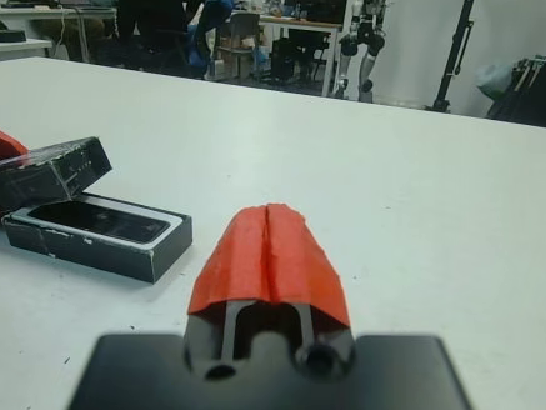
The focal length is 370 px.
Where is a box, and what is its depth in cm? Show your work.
Location: (124, 238)
Edge pixels: (13, 214), (182, 252)
Span in the image = √((182 − 13)² + (252 − 214)²) = 173 px
True span ≈ 10.6 cm
Depth = focal length × true span / span in the image = 370 × 10.6 / 173 = 22.7 cm
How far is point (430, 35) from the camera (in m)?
2.515
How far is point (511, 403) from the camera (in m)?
0.163
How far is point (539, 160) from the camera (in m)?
0.432
